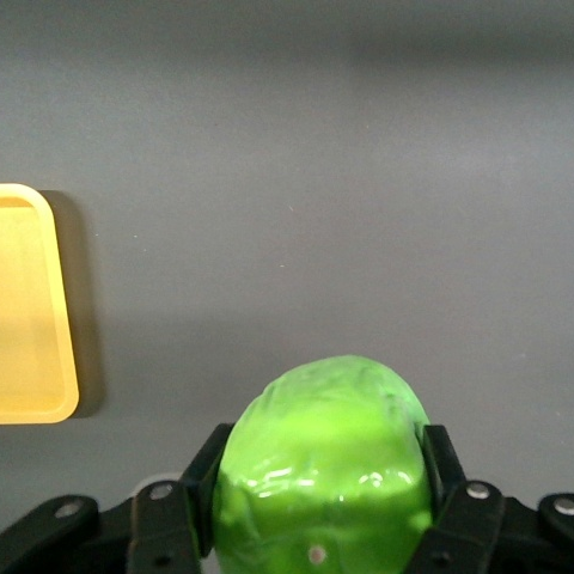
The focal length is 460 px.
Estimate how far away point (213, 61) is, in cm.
47.4
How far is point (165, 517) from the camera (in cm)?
10.3
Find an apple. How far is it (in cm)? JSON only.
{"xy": [323, 468], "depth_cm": 12.2}
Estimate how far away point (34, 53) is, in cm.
47.2
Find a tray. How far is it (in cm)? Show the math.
Pixel: (8, 311)
Edge pixels: (23, 185), (23, 423)
Size in pixels = 423 - 185 = 238 px
True size ≈ 26.7 cm
Distance from the camera = focal length · true size / size in pixels = 460 · 26.7 / 238 = 51.6 cm
